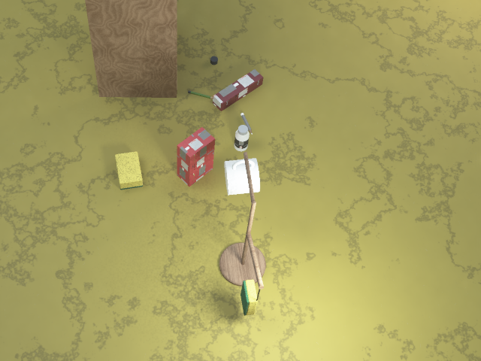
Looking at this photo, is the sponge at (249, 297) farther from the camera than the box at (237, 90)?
no
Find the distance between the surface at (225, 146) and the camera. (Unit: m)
2.30
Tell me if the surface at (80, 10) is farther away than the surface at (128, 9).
yes
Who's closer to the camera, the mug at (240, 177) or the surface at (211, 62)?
mug at (240, 177)
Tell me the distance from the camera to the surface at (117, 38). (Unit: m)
2.13
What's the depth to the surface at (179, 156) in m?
2.13
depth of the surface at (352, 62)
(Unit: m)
2.52
